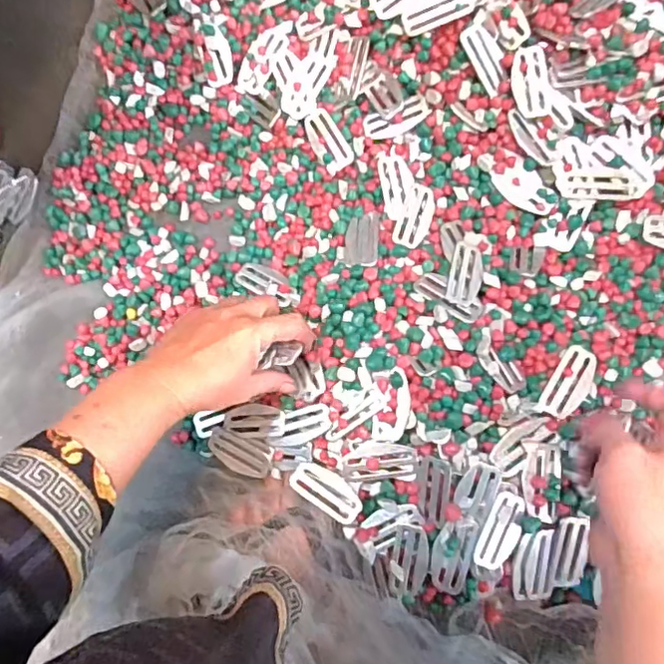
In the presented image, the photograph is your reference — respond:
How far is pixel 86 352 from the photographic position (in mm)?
526

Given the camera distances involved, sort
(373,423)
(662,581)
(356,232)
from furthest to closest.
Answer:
(356,232), (373,423), (662,581)

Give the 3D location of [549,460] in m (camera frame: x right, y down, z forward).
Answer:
(0.170, 0.100, 0.441)

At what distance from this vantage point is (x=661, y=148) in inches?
18.78

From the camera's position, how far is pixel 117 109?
542 millimetres

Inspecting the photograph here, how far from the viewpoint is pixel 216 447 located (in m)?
0.49

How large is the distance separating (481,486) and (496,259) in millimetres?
188

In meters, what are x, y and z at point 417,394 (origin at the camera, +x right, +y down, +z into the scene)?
(0.067, 0.049, 0.442)

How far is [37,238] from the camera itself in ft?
1.81

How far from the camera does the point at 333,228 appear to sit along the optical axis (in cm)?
50.8

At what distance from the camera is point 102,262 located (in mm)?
534

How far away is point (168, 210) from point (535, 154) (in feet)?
1.10

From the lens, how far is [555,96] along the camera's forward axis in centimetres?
47.5

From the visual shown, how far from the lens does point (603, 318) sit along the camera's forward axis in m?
0.47

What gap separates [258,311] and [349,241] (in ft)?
0.36

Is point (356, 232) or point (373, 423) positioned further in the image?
point (356, 232)

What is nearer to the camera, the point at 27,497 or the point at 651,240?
the point at 27,497

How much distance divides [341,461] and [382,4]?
39.3cm

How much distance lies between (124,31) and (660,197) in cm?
51.3

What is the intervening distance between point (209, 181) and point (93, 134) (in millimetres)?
127

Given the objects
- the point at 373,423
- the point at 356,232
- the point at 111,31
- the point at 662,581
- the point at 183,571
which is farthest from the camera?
the point at 111,31

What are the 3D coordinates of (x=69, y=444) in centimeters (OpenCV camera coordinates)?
(-15.5, 6.6, 33.5)

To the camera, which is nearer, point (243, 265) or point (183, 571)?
point (183, 571)
